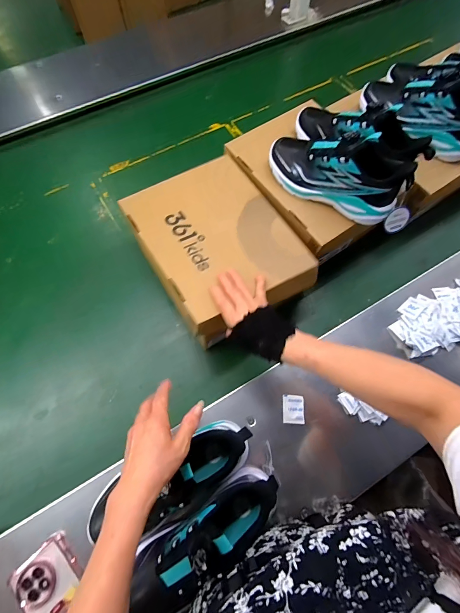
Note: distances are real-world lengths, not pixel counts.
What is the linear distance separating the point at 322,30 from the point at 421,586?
118.6 centimetres

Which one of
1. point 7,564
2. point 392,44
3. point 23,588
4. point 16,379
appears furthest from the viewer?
point 392,44

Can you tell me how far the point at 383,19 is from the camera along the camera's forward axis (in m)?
1.135

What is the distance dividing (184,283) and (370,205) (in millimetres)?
344

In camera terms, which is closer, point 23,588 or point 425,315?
point 23,588

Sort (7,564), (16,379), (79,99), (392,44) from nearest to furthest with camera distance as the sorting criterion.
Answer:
(7,564) → (16,379) → (392,44) → (79,99)

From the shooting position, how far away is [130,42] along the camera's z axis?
1824 millimetres

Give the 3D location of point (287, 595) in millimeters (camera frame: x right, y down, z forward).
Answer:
(42, 208, 222)

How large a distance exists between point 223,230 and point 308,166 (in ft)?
0.611

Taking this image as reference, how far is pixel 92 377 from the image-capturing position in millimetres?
569

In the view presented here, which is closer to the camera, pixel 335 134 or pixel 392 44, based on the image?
pixel 335 134

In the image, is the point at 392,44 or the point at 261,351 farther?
the point at 392,44

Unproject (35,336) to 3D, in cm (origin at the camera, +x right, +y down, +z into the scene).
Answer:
(-39.3, 6.0, 62.5)

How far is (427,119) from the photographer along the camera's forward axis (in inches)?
23.07

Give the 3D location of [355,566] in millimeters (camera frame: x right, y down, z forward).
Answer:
(88, 182, 216)

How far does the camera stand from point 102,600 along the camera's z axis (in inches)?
10.28

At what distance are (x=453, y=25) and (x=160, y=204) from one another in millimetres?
1314

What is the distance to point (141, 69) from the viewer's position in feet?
6.384

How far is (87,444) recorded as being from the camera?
1.728ft

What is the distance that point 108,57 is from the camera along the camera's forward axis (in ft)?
5.924

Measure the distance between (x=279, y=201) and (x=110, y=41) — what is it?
1.913 m

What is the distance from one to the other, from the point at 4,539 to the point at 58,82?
2276mm

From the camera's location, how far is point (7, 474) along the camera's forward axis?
501mm
